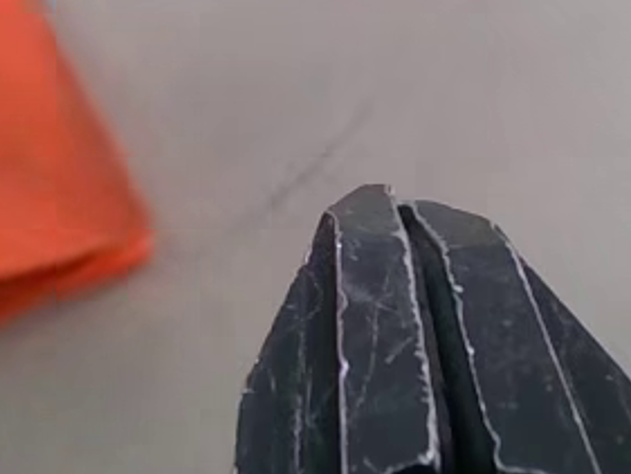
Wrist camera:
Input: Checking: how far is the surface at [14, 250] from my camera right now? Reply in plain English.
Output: It's about 0.122 meters away.
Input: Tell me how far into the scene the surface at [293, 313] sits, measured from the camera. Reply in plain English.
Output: That's 0.075 meters.
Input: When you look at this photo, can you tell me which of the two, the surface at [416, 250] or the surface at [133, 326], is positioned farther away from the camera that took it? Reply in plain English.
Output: The surface at [133, 326], it's more distant.
